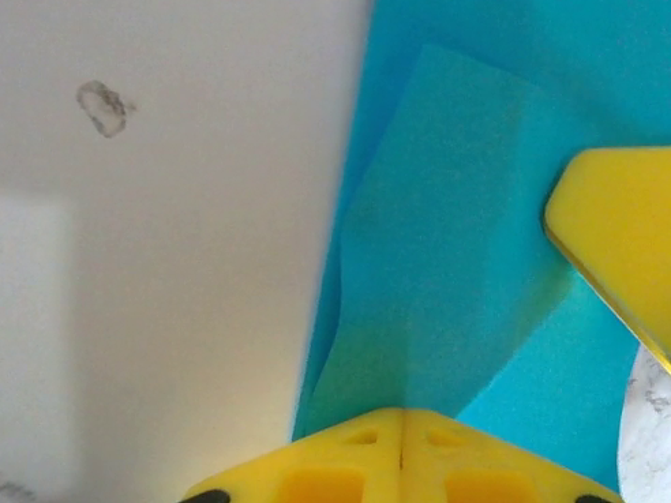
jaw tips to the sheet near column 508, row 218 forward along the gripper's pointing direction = 1.8 centimetres
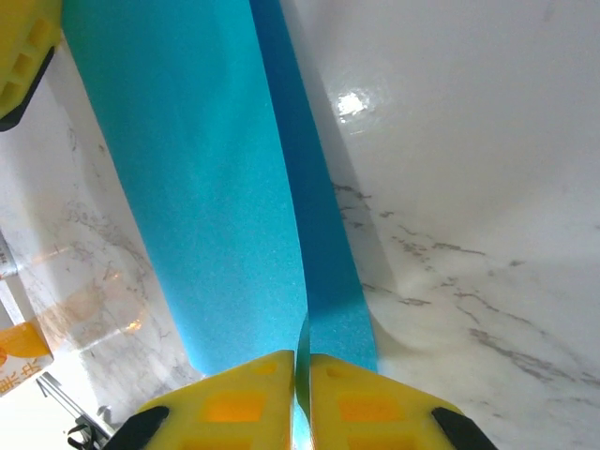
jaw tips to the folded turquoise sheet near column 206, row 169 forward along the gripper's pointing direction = 3.6 centimetres
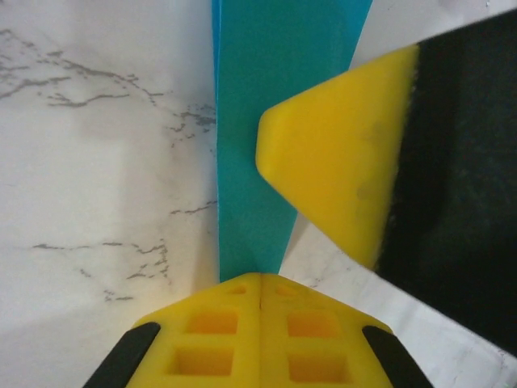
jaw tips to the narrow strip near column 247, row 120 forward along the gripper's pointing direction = 1.2 centimetres
